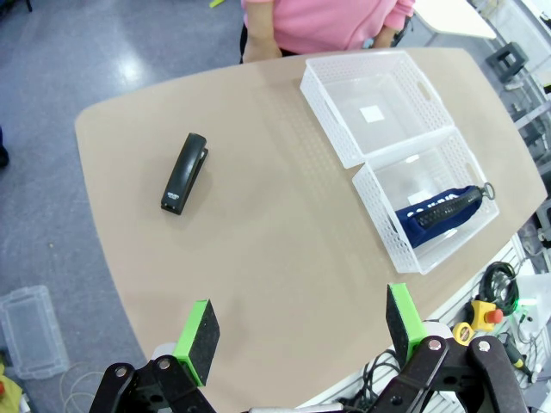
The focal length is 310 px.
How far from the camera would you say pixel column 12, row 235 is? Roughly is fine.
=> 110 cm.
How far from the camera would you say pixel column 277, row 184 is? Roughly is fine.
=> 52 cm.
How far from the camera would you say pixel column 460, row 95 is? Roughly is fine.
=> 76 cm.
